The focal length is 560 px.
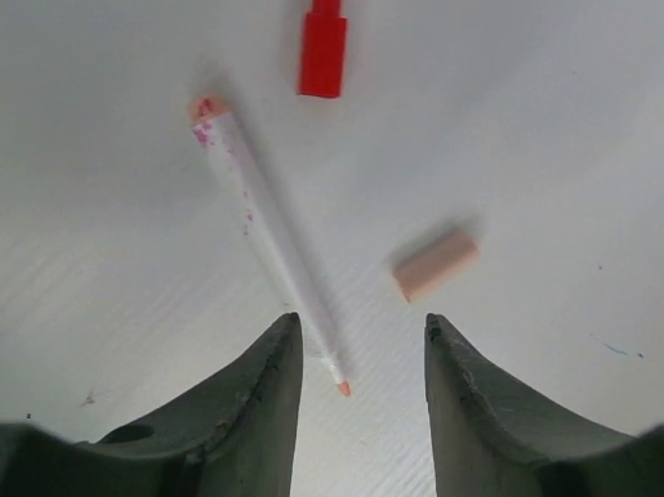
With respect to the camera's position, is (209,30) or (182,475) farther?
(209,30)

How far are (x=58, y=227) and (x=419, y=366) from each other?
131mm

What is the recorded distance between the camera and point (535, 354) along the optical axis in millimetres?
216

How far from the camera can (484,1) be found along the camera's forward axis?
0.601 ft

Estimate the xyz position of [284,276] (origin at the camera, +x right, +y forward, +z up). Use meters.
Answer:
(-0.016, 0.189, -0.009)

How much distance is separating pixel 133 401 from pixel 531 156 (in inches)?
6.45

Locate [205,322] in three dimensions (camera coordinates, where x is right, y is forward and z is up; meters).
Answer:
(-0.042, 0.189, -0.025)

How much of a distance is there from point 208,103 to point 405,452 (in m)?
0.147

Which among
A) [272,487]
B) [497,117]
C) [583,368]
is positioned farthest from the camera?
[583,368]

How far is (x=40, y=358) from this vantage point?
18.2cm

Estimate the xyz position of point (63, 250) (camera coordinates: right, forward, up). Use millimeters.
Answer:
(-82, 176, -1)

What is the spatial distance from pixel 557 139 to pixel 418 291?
0.248 ft

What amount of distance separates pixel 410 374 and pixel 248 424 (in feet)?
0.445

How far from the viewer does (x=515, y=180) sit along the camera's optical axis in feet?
0.650

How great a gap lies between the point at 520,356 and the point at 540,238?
0.048 metres

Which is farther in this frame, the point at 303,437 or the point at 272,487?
the point at 303,437

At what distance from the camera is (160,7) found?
0.167m

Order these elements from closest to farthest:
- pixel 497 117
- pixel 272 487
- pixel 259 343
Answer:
pixel 272 487
pixel 259 343
pixel 497 117

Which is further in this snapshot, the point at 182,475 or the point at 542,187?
the point at 542,187

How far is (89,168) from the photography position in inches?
6.80

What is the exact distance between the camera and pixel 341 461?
8.25 inches

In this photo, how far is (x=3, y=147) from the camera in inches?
6.60

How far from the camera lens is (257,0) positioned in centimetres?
17.1
